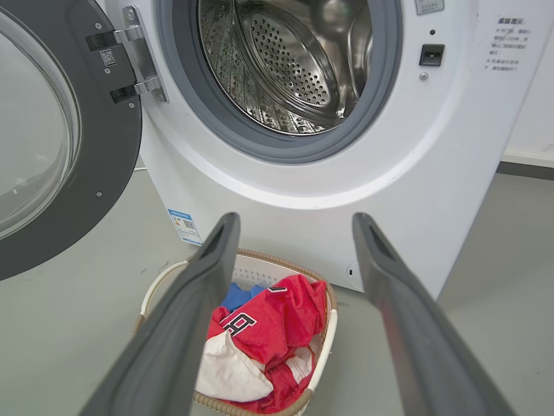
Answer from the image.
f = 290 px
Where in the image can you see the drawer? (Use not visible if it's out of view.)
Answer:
not visible
Verify: pixel column 111, row 387 has smaller depth from the camera than the steel drum at pixel column 293, row 64. (Use not visible if it's out of view.)
Answer:
yep
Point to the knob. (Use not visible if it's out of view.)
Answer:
not visible
